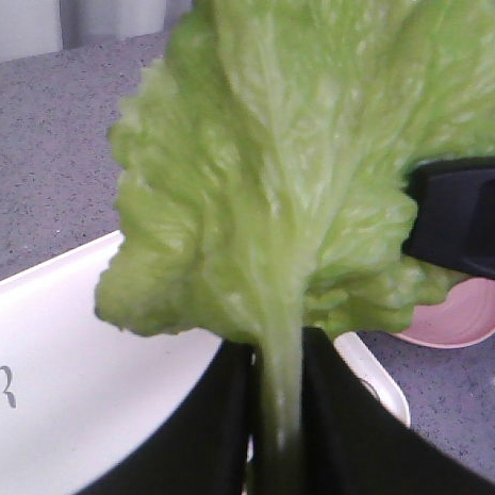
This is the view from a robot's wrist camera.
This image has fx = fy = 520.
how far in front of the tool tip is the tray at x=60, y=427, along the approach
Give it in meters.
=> 0.178 m
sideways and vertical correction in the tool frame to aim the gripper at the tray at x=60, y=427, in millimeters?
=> left 135 mm and down 175 mm
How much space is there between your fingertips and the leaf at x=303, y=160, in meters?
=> 0.047 m
